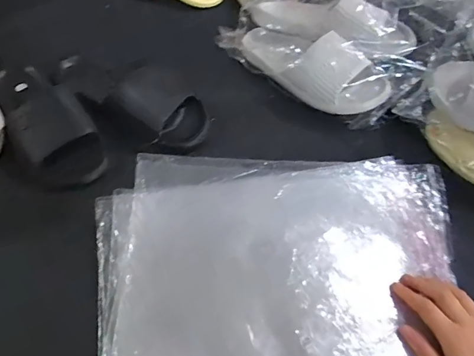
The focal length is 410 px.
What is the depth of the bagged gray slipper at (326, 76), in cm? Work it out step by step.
Edges: (255, 28), (365, 111)
True span across the view ~ 21.2 cm
Span in pixels = sqrt((365 - 255)**2 + (111 - 28)**2) = 138 px
Depth = focal length * true span / span in pixels = 410 * 21.2 / 138 = 63.0 cm
